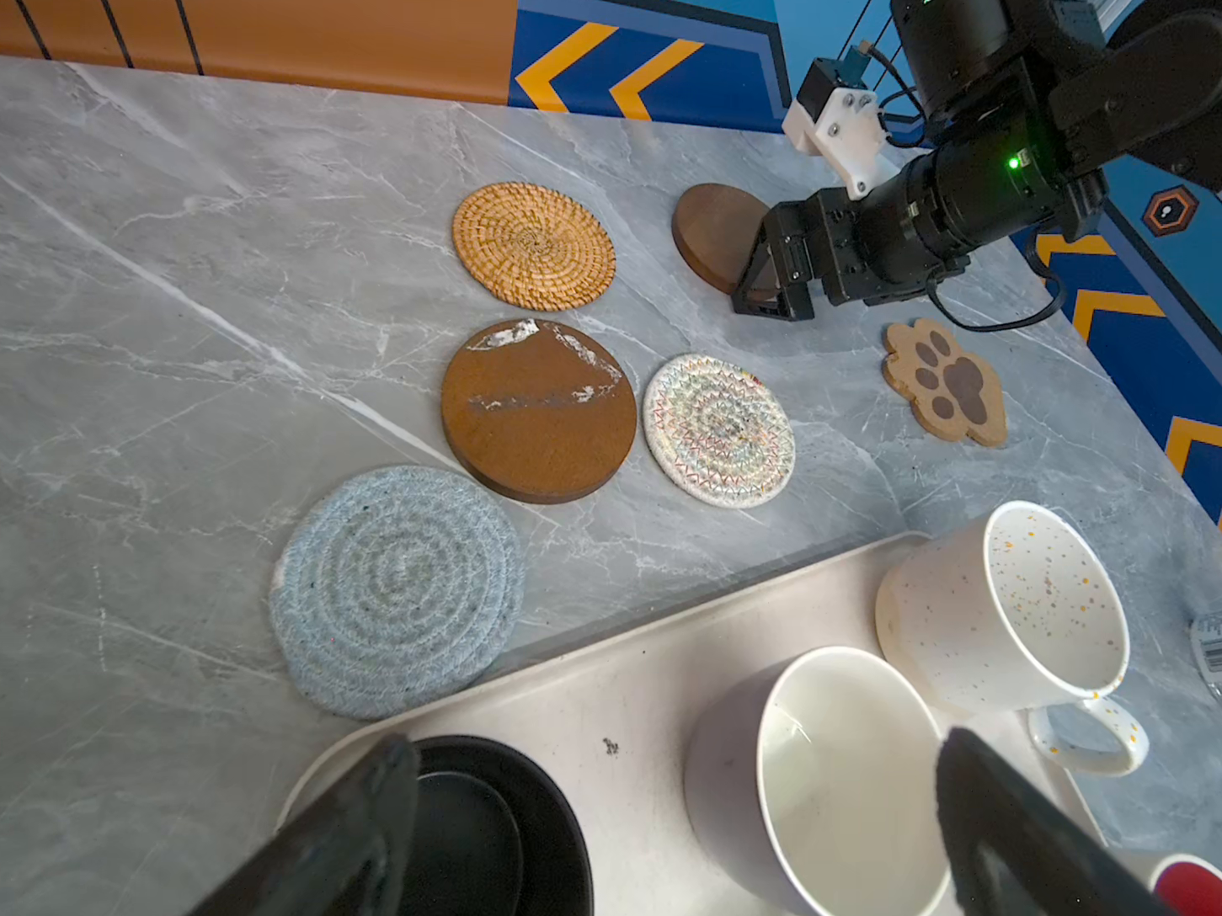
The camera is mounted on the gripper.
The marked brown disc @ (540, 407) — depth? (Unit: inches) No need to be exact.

13 inches

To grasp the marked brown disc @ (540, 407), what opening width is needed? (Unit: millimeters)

107 millimeters

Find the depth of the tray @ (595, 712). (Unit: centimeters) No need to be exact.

27 centimeters

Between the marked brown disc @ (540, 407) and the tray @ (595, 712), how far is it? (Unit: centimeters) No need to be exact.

15 centimeters

